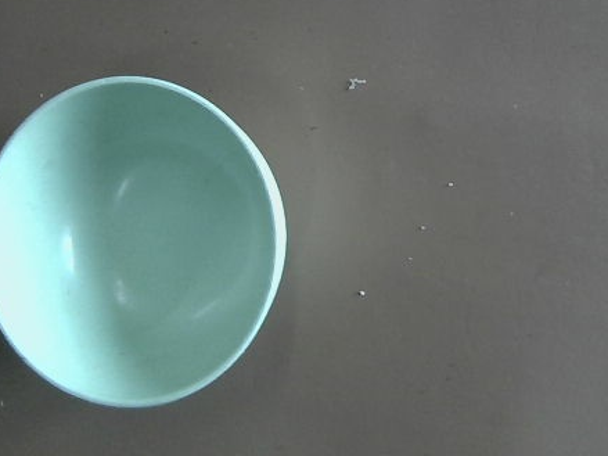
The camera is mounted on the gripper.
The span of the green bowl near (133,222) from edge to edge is 133 mm.
